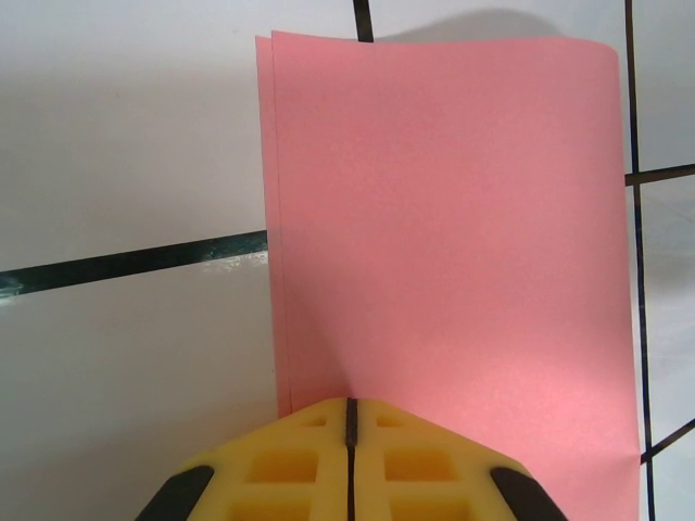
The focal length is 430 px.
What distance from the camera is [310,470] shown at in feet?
0.237

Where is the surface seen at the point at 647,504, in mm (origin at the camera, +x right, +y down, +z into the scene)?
(111, 89, 157)

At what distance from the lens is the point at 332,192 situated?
0.090m

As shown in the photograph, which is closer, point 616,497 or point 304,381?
point 304,381

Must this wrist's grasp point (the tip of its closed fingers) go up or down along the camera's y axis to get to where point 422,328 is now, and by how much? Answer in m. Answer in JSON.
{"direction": "up", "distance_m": 0.019}

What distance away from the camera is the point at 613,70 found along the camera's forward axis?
0.132 meters

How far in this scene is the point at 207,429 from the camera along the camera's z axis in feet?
0.267

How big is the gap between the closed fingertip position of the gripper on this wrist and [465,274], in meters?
0.045

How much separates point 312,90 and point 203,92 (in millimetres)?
22

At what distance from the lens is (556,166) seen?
4.76 inches

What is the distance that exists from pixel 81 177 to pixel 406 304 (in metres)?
0.069

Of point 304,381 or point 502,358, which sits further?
point 502,358

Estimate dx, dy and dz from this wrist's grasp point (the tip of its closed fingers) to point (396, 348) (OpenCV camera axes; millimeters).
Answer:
(10, -14, 5)

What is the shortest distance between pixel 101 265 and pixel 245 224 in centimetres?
2.6

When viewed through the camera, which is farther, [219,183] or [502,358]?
[502,358]

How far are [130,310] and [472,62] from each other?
95 millimetres

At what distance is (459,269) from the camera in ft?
0.349

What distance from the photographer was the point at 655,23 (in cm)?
14.1

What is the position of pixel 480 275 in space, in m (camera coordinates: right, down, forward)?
(0.034, 0.003, 0.110)

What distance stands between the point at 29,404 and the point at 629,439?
173mm

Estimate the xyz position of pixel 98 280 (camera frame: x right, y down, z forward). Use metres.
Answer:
(-0.042, 0.003, 0.072)

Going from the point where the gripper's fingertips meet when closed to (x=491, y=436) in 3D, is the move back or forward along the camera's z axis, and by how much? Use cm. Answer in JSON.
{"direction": "forward", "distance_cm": 2.2}

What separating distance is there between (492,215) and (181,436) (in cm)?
8.7

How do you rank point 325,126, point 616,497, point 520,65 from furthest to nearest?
point 616,497 → point 520,65 → point 325,126

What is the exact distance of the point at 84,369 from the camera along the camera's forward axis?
71 mm

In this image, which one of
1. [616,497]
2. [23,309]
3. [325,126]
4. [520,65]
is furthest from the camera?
[616,497]

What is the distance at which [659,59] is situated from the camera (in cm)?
14.3
